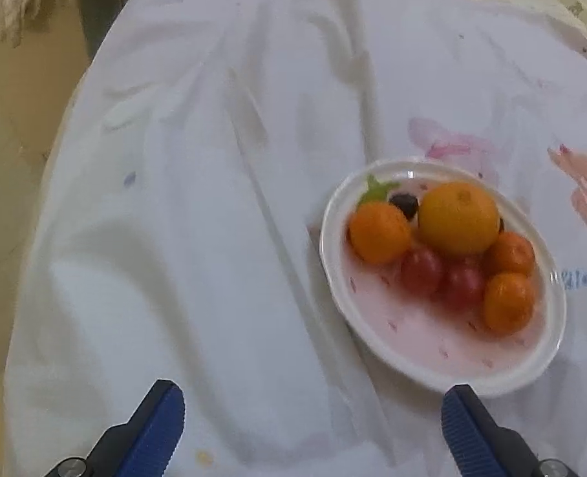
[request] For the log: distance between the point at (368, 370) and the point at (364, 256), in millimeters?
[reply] 78
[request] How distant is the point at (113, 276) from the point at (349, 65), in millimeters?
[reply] 309
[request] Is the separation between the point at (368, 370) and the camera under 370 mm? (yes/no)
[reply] Yes
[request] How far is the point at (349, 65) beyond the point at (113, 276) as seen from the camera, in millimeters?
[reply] 164
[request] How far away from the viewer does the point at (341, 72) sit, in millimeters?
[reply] 390
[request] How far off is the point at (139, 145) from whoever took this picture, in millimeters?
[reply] 269
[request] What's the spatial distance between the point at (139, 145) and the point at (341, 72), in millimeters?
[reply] 225
